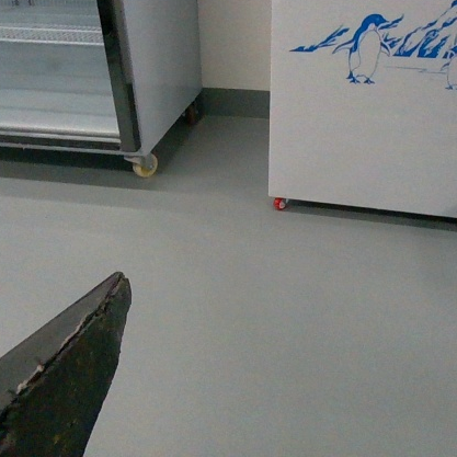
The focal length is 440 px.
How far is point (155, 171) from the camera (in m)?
1.149
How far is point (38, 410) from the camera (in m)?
0.067
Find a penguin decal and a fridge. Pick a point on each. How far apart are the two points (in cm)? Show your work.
Penguin decal: at (367, 43), depth ≈ 76.9 cm
Fridge: at (415, 41), depth ≈ 75.0 cm
Gap across the image ≈ 7.9 cm
Depth gap = 76.9 − 75.0 = 1.9 cm
Straight-line distance = √(gap across the image² + depth gap²) = √(7.9² + 1.9²) = 8.1 cm
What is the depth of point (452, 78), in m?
0.769
